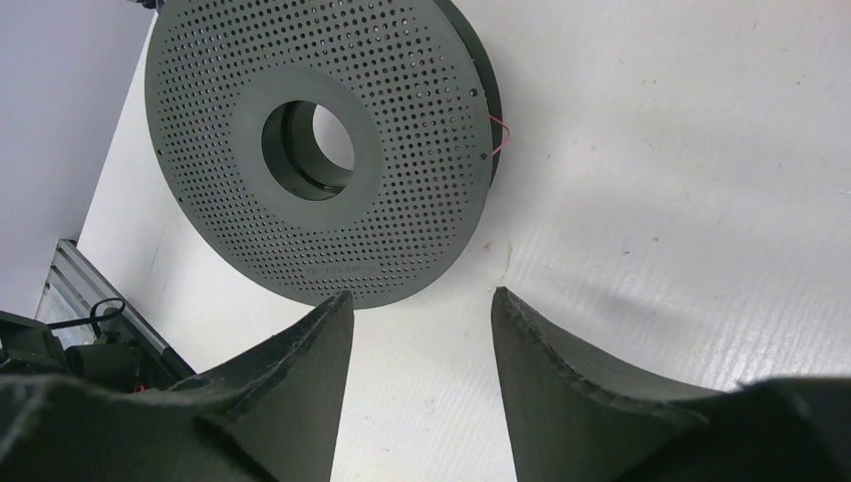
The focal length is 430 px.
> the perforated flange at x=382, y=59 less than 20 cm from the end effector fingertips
yep
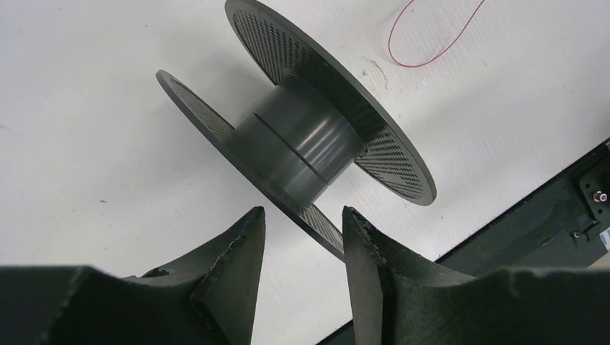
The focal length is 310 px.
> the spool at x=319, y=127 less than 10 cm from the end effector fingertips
yep
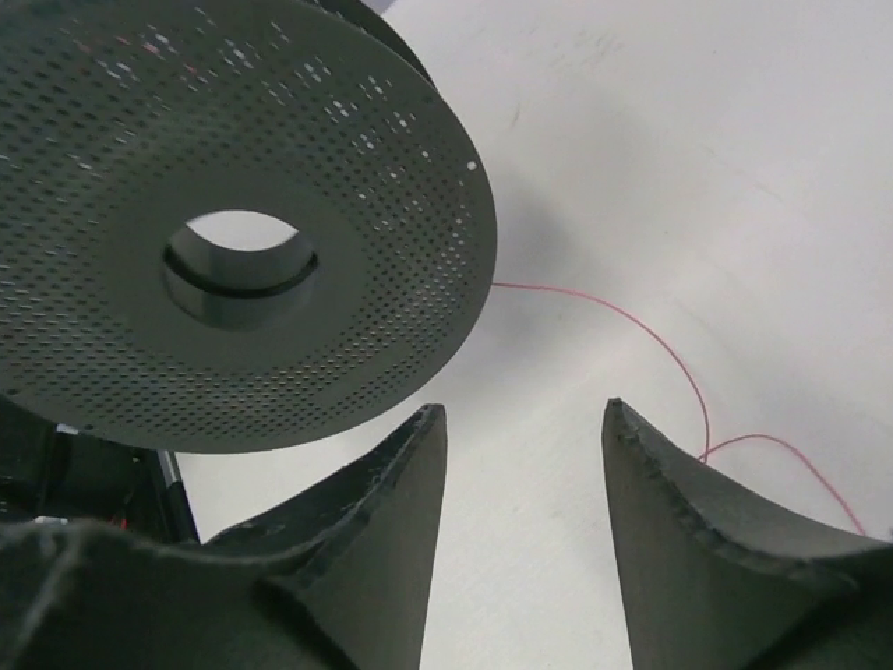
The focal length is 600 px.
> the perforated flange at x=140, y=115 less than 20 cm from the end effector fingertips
yep
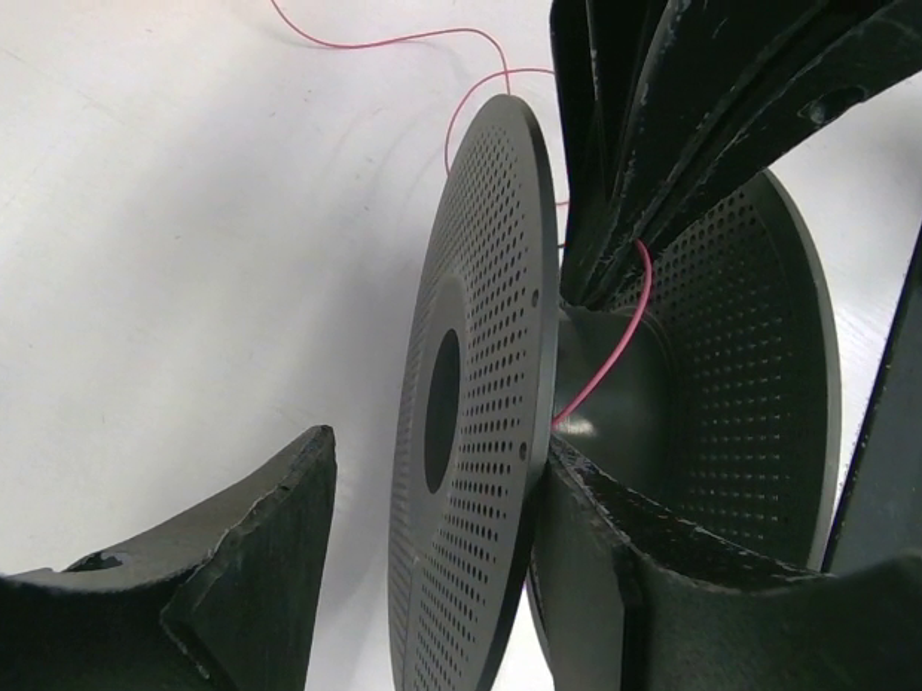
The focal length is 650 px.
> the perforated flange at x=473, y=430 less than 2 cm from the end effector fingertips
yep
